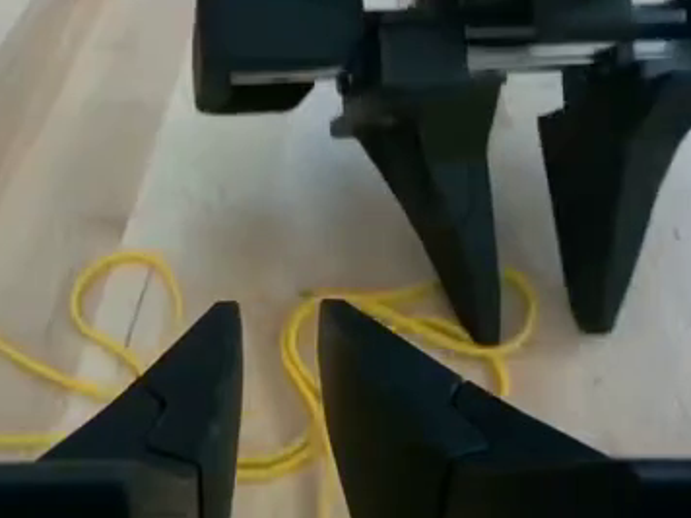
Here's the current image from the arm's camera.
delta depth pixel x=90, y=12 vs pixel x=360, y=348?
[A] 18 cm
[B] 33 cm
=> A
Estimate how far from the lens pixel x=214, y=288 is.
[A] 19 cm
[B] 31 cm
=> A
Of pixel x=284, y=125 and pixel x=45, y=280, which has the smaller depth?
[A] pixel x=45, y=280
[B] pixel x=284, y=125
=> A
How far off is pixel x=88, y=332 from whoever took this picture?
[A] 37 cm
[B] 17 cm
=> B
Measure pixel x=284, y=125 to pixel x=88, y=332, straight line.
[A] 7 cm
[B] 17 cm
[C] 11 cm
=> C
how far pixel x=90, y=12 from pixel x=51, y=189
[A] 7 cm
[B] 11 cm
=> B
